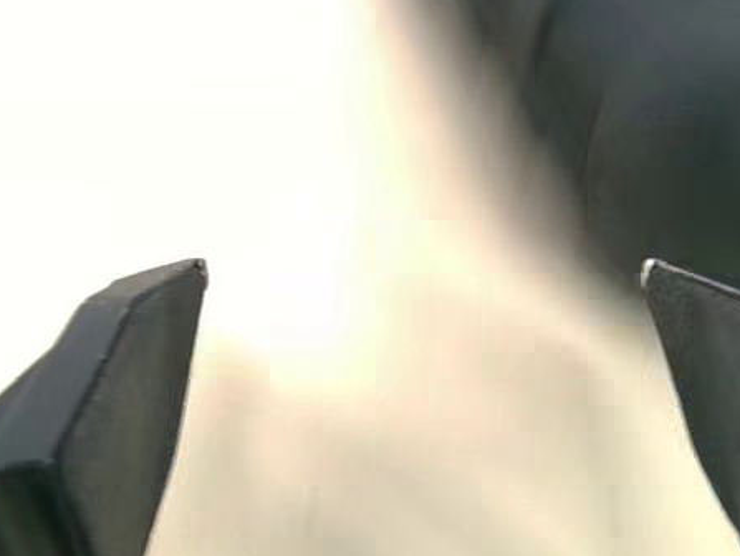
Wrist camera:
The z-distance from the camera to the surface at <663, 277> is 100 millimeters.
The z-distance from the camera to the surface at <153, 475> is 80 millimeters.
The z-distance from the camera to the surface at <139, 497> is 76 millimeters.
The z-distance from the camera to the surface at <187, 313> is 97 millimeters.
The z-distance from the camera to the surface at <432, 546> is 121 millimeters.
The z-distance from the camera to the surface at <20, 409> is 63 millimeters.
